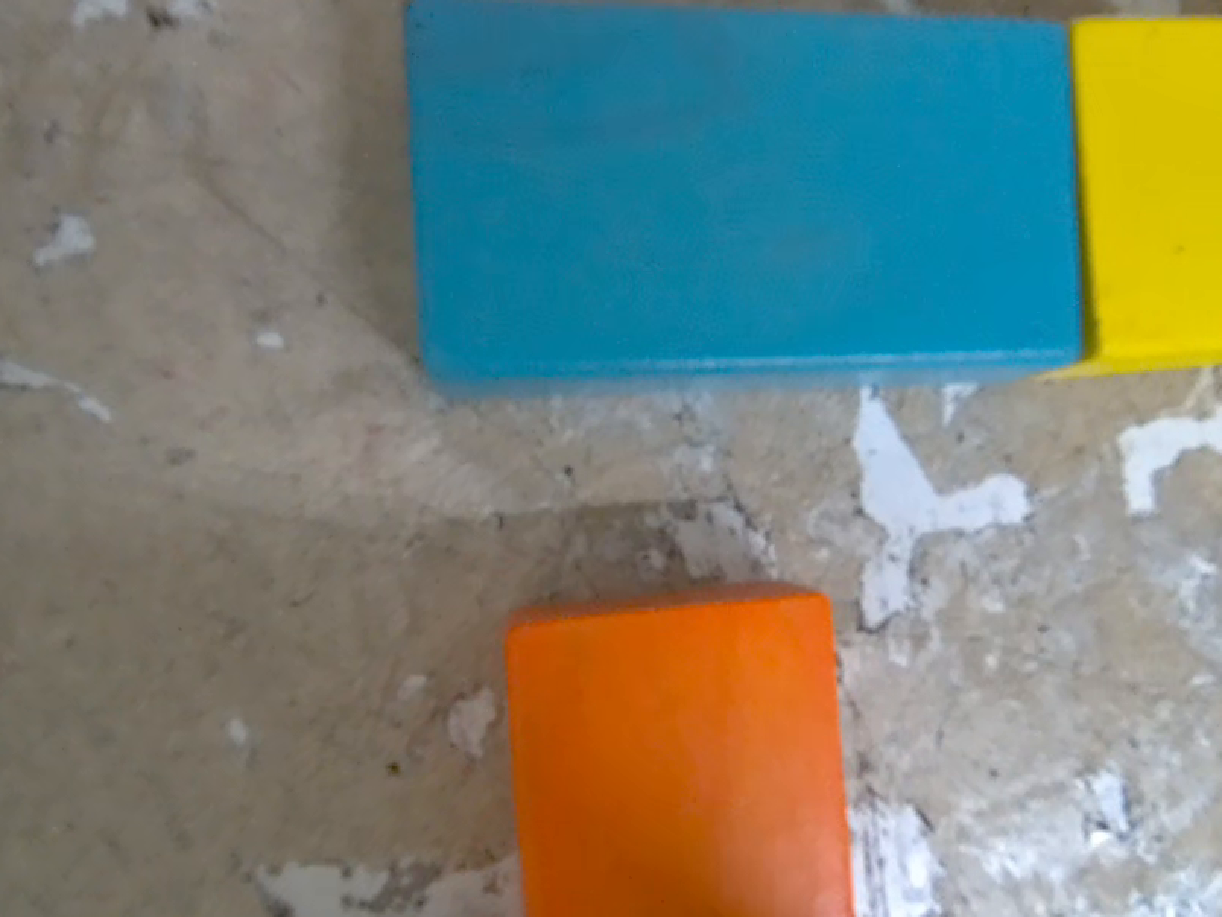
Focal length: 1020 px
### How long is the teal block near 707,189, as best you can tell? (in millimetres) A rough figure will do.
59 millimetres

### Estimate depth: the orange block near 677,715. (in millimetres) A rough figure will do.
82 millimetres

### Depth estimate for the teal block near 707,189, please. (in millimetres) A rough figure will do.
87 millimetres

